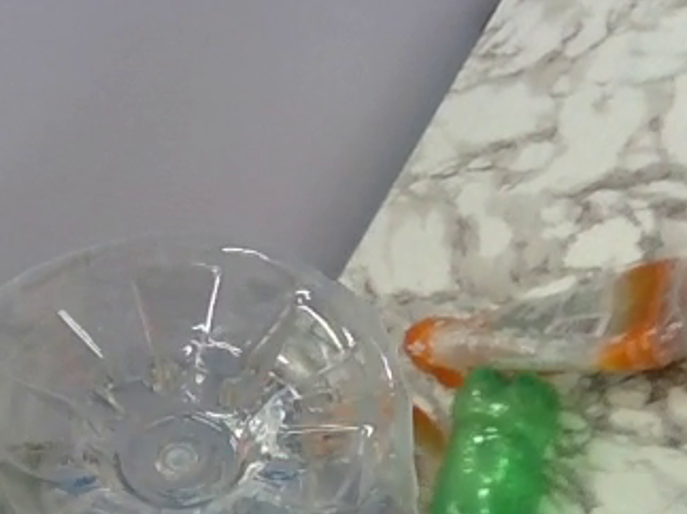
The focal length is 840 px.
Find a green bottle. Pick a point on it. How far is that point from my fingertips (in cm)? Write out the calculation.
Where the fingertips would meet: pixel (199, 468), depth ≈ 14.9 cm
Green bottle: pixel (507, 415), depth ≈ 48.6 cm
Ahead = object depth - fingertip depth = 48.6 - 14.9 = 33.7 cm
Right of the fingertips ≈ 16.6 cm
Down from the fingertips ≈ 1.4 cm
Distance = √(ahead² + right² + down²) = √(33.7² + 16.6² + 1.4²) = 37.6 cm
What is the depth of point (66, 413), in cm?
10.1
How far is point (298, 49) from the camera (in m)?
0.76
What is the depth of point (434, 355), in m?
0.55
